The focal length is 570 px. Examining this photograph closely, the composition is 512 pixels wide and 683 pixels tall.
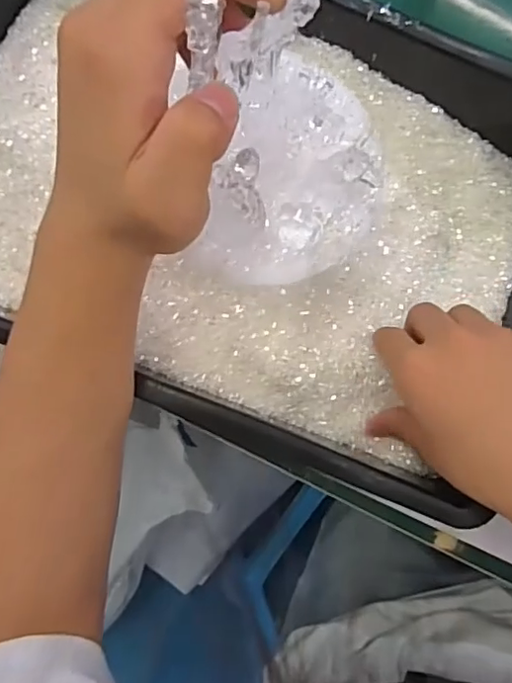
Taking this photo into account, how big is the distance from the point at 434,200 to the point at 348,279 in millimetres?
93

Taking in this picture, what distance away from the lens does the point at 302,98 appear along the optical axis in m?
0.300

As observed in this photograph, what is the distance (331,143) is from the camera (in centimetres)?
30.5

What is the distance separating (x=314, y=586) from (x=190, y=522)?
47.6 centimetres

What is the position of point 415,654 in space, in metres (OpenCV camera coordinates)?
(0.136, 0.259, 0.467)

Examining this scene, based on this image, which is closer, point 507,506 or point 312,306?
point 507,506

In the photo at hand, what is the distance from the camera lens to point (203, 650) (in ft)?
3.822

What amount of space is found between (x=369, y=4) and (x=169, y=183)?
22.3 centimetres

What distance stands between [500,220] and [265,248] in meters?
0.201

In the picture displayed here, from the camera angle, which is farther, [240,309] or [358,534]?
[358,534]

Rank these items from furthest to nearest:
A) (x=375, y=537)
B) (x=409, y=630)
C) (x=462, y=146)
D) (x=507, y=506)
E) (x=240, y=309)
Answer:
(x=375, y=537) → (x=409, y=630) → (x=462, y=146) → (x=240, y=309) → (x=507, y=506)

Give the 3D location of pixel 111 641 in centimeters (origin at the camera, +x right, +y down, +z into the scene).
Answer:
(-26.8, 57.4, 114.4)

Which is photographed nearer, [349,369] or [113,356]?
[113,356]

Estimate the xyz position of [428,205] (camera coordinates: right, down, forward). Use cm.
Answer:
(12.8, -10.1, 40.2)

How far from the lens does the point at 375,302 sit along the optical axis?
1.293 ft

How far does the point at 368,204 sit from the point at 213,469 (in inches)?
29.92

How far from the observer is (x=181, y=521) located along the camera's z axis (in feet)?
3.313

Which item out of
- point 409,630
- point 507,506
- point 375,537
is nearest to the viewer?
point 507,506

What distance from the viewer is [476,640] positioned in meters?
0.458

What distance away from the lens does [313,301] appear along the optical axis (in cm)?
37.0

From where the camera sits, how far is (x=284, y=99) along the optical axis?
301 mm

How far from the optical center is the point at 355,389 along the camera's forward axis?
0.372m

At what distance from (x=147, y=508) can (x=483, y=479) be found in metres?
0.573
